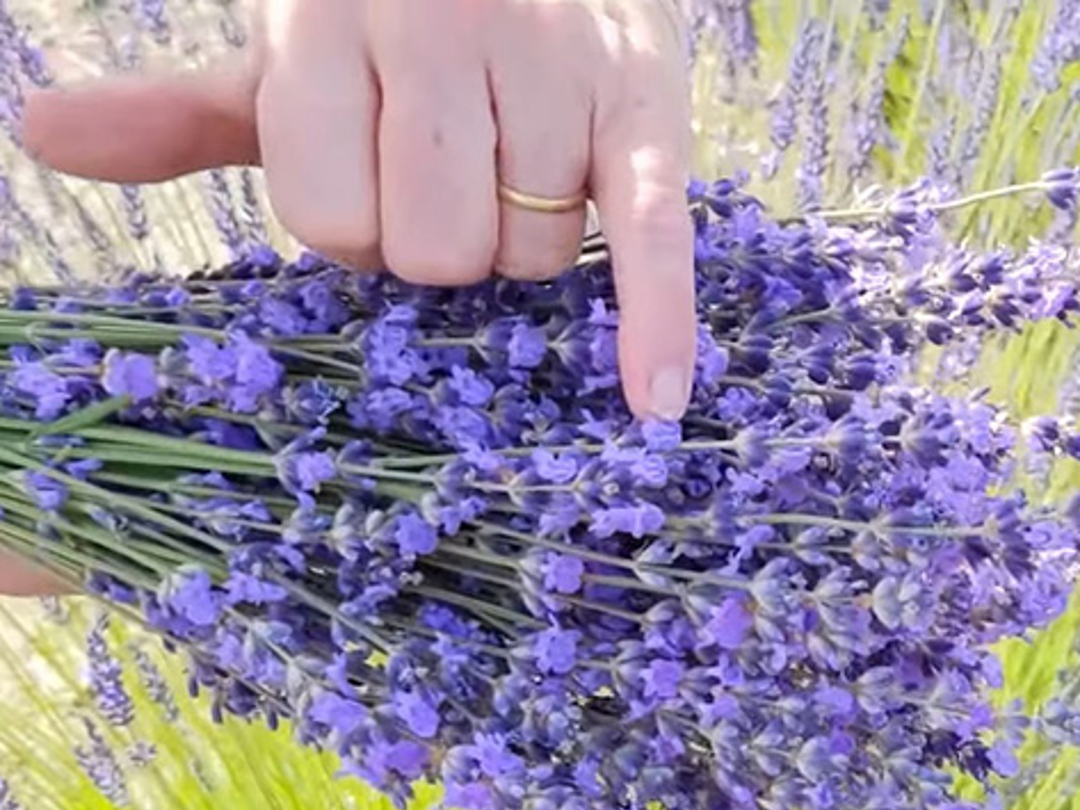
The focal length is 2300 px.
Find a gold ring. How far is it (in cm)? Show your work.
Location: (540, 201)
Opposite edges: (498, 195), (585, 206)
Span in pixels = sqrt((585 - 498)**2 + (206 - 195)**2) = 88 px
Physical span ~ 2.0 cm
Depth = focal length * physical span / span in pixels = 2300 * 2.0 / 88 = 52.3 cm
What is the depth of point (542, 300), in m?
0.553
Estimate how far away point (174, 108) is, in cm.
54.5
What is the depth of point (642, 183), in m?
0.528
